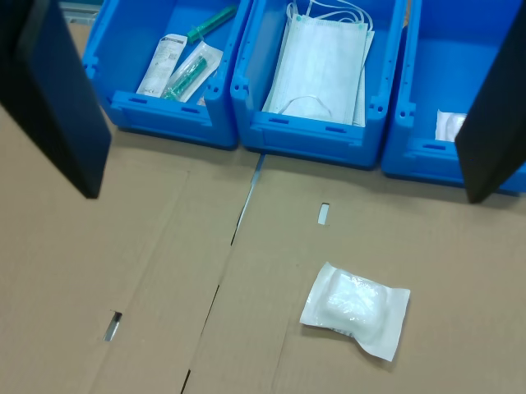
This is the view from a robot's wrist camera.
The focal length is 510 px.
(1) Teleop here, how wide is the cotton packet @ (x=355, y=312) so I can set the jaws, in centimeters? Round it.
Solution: 5cm
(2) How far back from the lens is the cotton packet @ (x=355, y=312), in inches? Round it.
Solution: 17in
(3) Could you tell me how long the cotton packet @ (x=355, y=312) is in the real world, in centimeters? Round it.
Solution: 9cm
